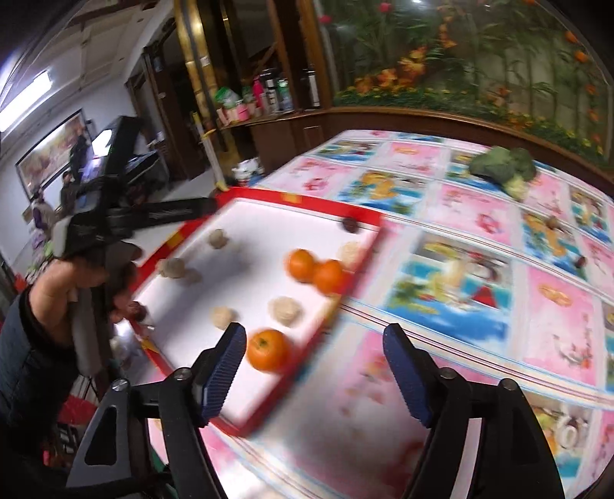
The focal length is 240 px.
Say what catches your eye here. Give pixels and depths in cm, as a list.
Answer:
- dark fruit (350,225): 27.4 cm
- green leafy vegetable (503,167): 28.1 cm
- orange (268,350): 16.3 cm

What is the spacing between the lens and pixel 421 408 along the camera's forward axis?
0.064 meters

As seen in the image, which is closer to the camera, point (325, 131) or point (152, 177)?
point (325, 131)

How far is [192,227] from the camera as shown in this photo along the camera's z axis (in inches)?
13.08

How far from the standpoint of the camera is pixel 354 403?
149 mm

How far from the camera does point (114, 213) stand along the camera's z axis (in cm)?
11.9

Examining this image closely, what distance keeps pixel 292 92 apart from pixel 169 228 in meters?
1.802

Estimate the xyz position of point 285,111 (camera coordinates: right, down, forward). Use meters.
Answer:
(-0.193, -1.085, 1.420)

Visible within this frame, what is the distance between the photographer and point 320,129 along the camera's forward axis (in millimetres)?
1339

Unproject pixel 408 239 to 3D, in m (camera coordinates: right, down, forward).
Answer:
(0.113, -0.029, 0.262)

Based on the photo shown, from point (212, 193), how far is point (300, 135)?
1.310m

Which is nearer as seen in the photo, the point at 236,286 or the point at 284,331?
the point at 284,331

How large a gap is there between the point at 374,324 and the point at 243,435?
0.462ft

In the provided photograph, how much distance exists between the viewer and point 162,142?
112.27 inches

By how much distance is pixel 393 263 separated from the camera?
0.241 meters

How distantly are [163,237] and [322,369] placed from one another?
2416 millimetres

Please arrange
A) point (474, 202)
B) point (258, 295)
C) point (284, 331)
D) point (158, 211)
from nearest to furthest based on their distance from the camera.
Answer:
point (158, 211)
point (284, 331)
point (258, 295)
point (474, 202)

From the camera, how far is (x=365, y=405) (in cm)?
14.7
